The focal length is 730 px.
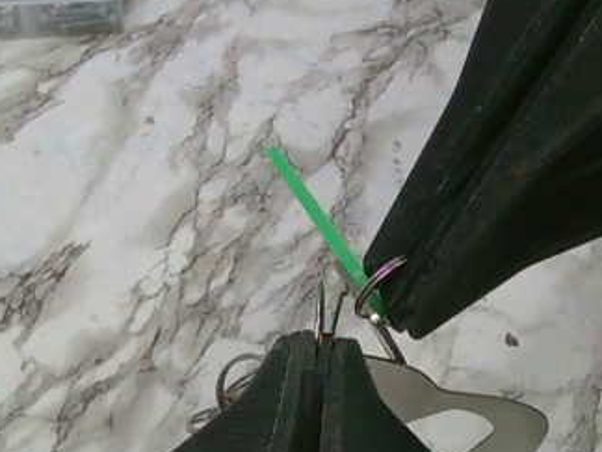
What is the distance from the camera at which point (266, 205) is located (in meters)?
0.46

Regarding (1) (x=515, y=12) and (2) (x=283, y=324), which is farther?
(2) (x=283, y=324)

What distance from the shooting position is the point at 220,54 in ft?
1.78

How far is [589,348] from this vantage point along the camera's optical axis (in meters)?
0.41

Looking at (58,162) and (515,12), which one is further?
(58,162)

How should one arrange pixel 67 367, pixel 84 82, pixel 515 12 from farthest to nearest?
pixel 84 82, pixel 67 367, pixel 515 12

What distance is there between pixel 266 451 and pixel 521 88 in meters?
0.07

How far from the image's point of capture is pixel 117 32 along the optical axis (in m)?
0.55

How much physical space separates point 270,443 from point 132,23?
0.51 metres

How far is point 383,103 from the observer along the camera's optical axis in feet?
1.70

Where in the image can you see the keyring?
(482, 415)

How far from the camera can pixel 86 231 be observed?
448 millimetres

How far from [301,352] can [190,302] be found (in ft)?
0.98

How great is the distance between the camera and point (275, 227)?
454 millimetres

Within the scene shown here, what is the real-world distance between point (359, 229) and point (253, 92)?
0.14 m

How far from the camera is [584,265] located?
0.45 m

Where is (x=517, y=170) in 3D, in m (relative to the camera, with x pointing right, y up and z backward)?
(0.037, 0.009, -0.121)

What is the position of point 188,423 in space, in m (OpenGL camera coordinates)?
(-0.059, -0.103, -0.380)
